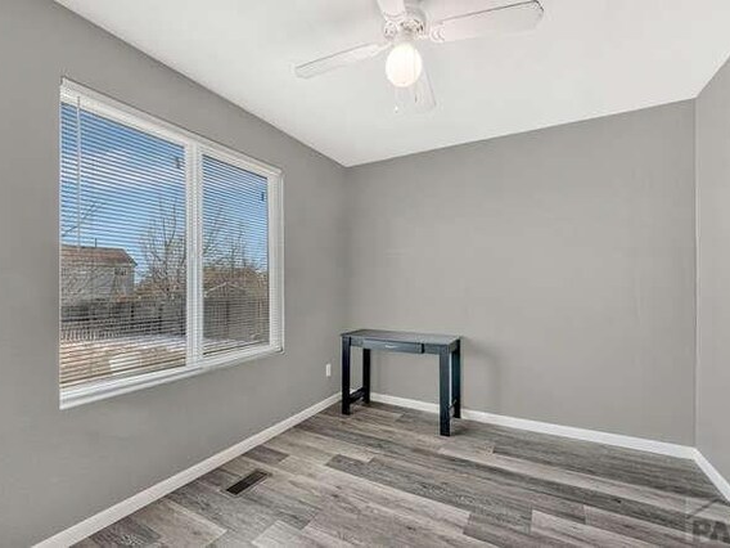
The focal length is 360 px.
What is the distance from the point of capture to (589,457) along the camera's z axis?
2.59 m

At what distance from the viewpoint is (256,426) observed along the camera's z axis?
2.73 metres

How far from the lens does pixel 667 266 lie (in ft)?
8.65

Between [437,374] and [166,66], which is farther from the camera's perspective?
[437,374]

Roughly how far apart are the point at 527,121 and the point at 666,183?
3.47 feet

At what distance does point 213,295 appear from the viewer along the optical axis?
8.23 ft

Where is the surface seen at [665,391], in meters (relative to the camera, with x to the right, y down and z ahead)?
(2.12, 0.84, 2.64)

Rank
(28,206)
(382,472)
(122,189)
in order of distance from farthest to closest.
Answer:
(382,472) > (122,189) > (28,206)

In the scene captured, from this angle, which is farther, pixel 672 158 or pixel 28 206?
pixel 672 158

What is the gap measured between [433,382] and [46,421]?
9.30ft

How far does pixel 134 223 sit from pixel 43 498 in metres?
1.38

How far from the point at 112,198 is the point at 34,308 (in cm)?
67

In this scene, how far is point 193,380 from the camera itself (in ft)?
7.46

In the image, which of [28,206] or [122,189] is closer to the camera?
[28,206]

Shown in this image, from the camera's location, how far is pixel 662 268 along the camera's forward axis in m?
2.65

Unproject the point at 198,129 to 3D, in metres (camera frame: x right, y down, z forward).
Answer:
(-1.09, -0.95, 2.33)

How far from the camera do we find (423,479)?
7.59 feet

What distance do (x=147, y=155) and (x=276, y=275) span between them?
131cm

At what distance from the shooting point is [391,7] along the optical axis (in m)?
1.44

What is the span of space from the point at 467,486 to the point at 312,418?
4.96 feet

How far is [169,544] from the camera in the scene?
1.70m

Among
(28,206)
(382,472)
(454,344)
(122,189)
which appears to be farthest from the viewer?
(454,344)

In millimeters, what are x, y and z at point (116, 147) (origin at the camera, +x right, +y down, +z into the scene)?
(-1376, -698, 1943)
